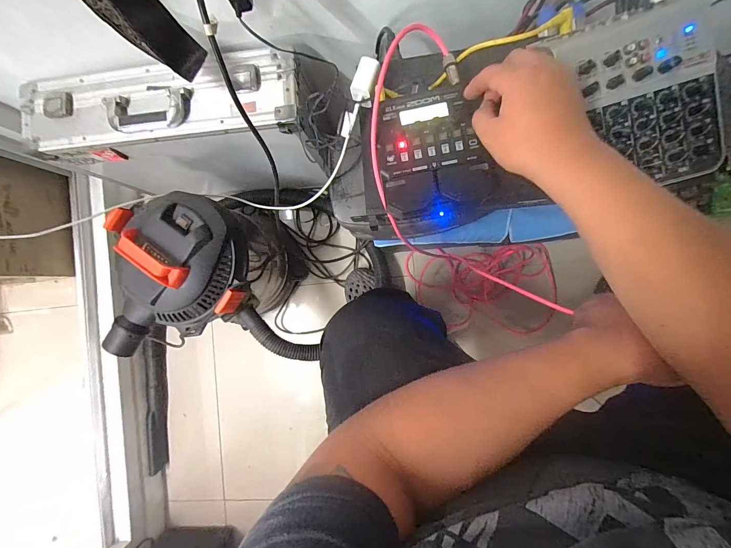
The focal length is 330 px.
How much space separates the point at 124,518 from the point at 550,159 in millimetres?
1249

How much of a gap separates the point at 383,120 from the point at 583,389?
0.359 metres

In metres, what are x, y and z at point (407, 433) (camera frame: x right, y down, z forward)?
(0.036, 0.137, 0.281)

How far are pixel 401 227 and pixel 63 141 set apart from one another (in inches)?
24.79

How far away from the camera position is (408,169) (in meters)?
0.392

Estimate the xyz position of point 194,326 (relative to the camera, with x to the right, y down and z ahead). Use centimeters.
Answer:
(-33.9, 10.3, 64.5)

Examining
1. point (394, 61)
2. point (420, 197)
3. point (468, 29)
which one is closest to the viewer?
point (420, 197)

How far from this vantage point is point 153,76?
0.571 meters

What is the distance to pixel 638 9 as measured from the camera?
0.373 metres

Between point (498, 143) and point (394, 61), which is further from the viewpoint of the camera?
point (394, 61)

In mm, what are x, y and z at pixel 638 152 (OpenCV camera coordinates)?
(318, -141, 383)

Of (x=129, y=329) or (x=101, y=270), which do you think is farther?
(x=101, y=270)

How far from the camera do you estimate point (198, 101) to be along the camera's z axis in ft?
1.853

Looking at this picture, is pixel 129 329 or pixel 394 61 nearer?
pixel 394 61

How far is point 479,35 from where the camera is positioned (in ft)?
1.785

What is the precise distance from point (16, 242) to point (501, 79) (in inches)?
43.02

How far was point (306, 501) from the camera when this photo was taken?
0.229m

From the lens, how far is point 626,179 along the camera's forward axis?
0.879 feet

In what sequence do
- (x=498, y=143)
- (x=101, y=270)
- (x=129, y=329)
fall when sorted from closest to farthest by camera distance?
(x=498, y=143) → (x=129, y=329) → (x=101, y=270)

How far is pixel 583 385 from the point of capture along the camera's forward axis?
302 millimetres

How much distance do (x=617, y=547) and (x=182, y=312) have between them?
64.5 cm

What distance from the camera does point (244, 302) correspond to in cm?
66.1

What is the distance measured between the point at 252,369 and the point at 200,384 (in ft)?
0.485
